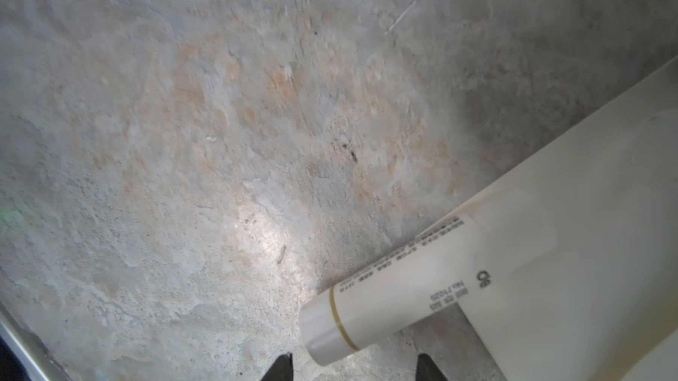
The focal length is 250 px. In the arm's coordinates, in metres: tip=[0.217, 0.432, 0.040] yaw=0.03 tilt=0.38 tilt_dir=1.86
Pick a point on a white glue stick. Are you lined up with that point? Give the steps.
White glue stick: pixel (352, 316)
Spot straight below the gripper: (347, 358)
Gap right in the picture ≈ 0.002 m
Gap up in the picture ≈ 0.017 m
Picture right, in the arm's axes = (cos(yaw), sin(yaw)) = (cos(0.03), sin(0.03)) = (1.000, 0.030)
Picture up, in the arm's axes = (-sin(yaw), cos(yaw)) = (-0.030, 1.000)
Move = gap right × picture right + gap up × picture up = 0.002 × (1.000, 0.030) + 0.017 × (-0.030, 1.000) = (0.001, 0.017) m
Target = tip + move = (0.217, 0.432) + (0.001, 0.017) = (0.218, 0.449) m
Length of the move = √(0.001² + 0.017²) = 0.017 m
Lined up (within 0.02 m)? 0.017 < 0.02, so yes
